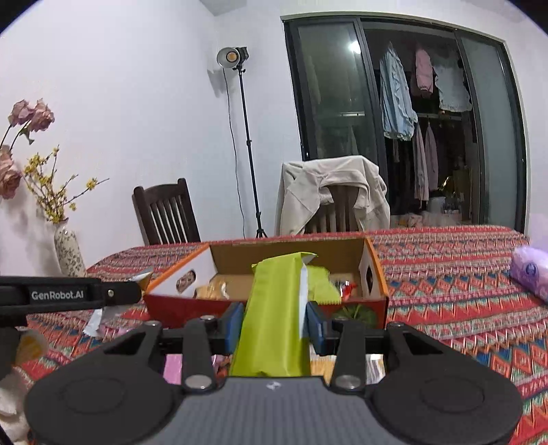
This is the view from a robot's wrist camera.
Of the spot at (108, 262) and the spot at (423, 313), nearest the camera position is the spot at (423, 313).
Of the box at (239, 256) and the green snack packet at (277, 308), nearest the camera position is the green snack packet.
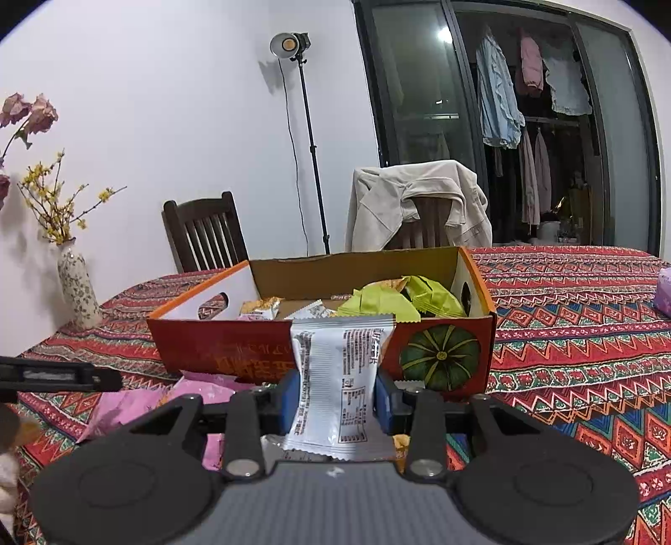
Of the spot at (256, 212) and the red box at (235, 348), nearest the camera position is the red box at (235, 348).
Of the spot at (451, 243) and the spot at (127, 374), nearest the camera position is the spot at (127, 374).
